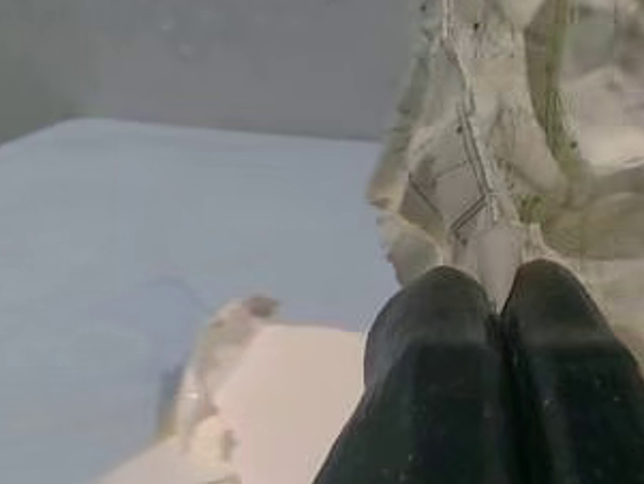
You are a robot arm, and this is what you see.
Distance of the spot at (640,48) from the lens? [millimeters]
145
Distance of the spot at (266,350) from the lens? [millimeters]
337
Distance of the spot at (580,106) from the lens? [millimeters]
142
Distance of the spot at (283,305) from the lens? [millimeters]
416
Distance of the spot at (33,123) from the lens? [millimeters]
881
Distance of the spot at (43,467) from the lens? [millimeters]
296
